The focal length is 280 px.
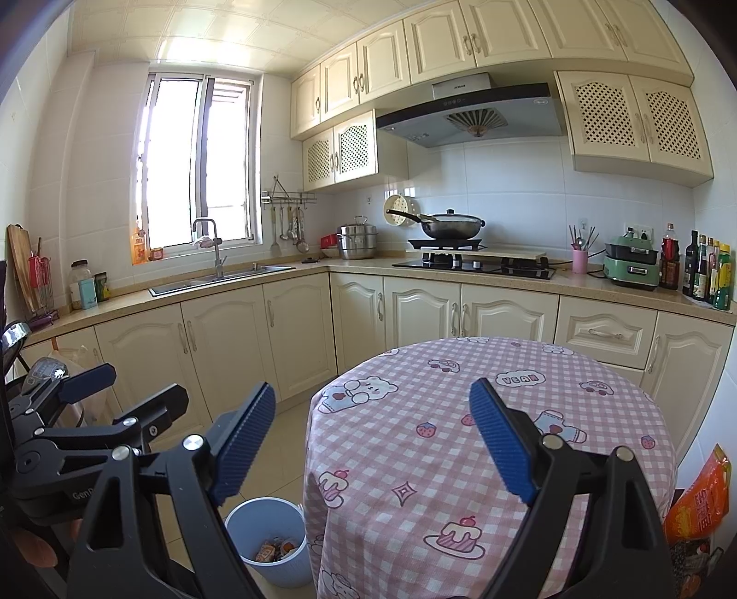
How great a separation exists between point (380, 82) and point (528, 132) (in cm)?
86.9

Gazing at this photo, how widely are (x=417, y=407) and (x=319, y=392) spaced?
0.576 feet

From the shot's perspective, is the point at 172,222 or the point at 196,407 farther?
the point at 172,222

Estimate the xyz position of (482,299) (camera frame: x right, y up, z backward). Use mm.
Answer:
(436, 38, -1059)

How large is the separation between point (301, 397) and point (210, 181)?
1587 mm

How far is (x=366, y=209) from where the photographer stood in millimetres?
2081

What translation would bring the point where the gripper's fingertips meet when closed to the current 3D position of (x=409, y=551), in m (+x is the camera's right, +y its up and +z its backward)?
(0.031, -0.173, -0.048)

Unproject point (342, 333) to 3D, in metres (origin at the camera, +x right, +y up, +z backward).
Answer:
(-0.173, -0.146, -1.688)

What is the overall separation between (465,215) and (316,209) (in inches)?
50.90

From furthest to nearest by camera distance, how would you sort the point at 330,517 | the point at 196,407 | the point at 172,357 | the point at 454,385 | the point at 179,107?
the point at 179,107 > the point at 196,407 > the point at 172,357 > the point at 454,385 > the point at 330,517

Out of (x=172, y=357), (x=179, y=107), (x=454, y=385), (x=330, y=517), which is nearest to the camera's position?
(x=330, y=517)

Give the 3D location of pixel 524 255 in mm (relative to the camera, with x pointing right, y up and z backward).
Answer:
(664, 233, -1089)

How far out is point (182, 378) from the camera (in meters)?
1.051

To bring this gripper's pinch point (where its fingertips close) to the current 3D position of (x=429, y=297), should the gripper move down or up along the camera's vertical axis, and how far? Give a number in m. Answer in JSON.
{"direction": "up", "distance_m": 0.084}

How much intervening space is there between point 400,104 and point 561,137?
94.5 cm

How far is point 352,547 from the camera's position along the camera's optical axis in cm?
20.3

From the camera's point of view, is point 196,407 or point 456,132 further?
point 456,132

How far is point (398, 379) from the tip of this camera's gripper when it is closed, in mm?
369

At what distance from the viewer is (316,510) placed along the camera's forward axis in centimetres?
31.0

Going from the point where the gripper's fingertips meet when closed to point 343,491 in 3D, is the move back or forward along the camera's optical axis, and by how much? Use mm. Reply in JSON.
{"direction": "forward", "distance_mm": 120}

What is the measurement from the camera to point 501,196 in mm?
1405

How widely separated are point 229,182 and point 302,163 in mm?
598

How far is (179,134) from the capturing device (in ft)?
4.379

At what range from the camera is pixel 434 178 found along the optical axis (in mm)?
1659

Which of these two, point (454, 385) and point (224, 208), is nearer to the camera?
point (454, 385)

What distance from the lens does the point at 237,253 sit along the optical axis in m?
1.751

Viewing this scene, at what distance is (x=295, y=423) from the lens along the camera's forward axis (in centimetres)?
142.7
